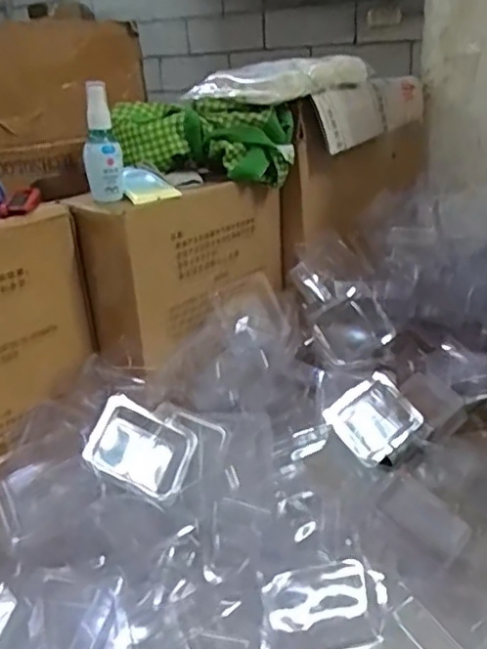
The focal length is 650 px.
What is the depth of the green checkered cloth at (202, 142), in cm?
80.8
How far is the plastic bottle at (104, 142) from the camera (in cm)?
69.1
